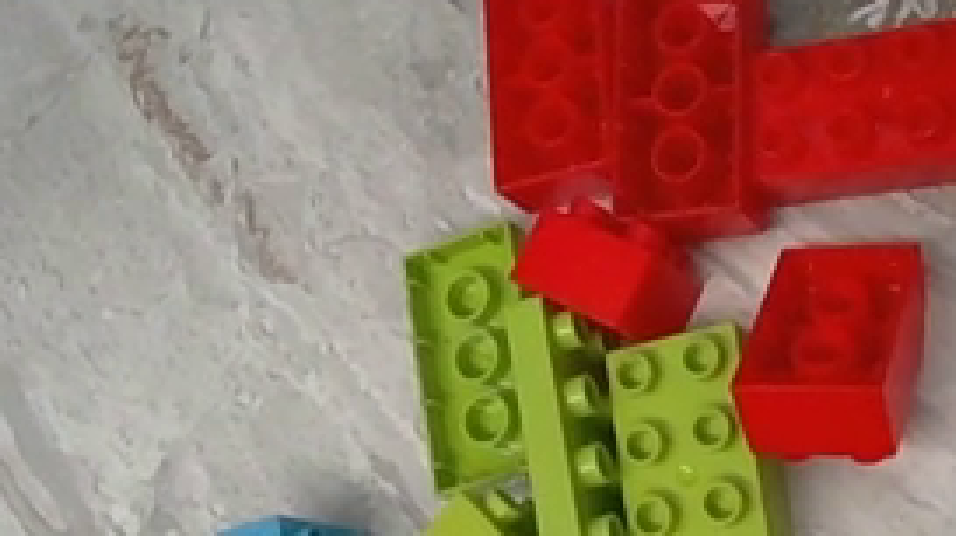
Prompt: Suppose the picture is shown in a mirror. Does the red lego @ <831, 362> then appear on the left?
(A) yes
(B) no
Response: (A) yes

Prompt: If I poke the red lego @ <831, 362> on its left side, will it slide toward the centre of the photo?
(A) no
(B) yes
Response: (A) no

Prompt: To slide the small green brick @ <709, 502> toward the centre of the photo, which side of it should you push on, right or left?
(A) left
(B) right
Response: (B) right

